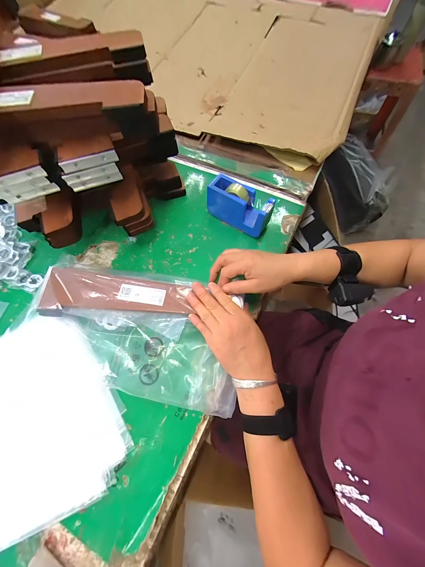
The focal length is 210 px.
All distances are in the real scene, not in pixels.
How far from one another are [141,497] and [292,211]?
58.3 cm

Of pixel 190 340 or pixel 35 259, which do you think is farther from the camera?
pixel 35 259

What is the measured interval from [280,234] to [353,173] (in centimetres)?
101.9

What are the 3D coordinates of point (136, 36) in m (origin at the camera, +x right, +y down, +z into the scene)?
(-0.112, -0.364, 0.316)

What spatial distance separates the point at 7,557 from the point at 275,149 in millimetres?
837

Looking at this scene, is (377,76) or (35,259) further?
(377,76)

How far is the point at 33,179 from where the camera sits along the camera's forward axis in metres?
0.315

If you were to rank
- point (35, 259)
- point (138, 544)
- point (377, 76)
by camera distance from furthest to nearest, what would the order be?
point (377, 76) > point (35, 259) > point (138, 544)

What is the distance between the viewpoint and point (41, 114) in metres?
0.277

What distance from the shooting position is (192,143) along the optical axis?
557mm

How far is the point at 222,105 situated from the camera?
0.581 meters

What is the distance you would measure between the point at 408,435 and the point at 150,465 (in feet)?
1.059

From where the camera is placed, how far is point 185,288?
37.1 cm

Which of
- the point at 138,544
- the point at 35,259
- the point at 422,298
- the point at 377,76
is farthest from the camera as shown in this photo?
the point at 377,76

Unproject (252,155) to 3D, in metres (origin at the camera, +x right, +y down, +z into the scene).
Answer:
(0.098, -0.312, 0.525)

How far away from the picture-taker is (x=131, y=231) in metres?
0.401

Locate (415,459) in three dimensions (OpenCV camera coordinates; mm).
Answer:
(165, 143, 174)

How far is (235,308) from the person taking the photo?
33.6 centimetres

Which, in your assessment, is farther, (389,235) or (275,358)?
(389,235)

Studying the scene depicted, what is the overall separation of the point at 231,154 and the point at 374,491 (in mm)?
625

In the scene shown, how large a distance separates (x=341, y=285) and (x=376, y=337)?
3.86 inches

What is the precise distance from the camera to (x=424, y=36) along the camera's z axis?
1554 mm

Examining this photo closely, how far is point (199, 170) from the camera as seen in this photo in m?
0.534
